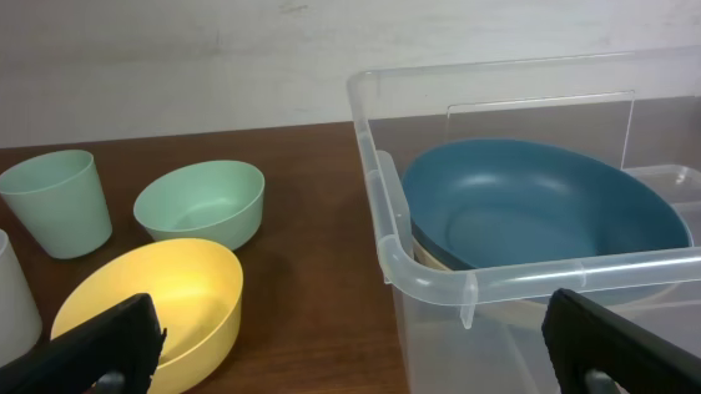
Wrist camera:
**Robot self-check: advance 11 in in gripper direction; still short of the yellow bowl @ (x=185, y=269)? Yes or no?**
No

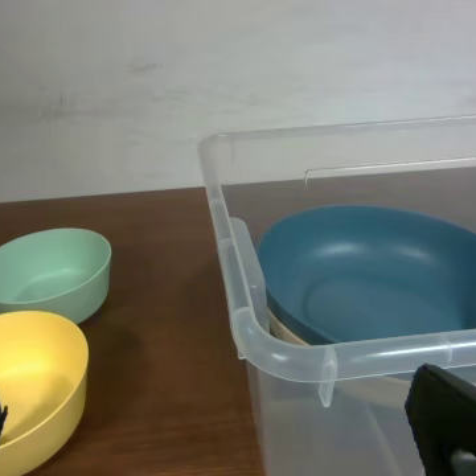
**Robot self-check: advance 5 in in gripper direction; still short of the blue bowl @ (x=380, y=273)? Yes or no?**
Yes

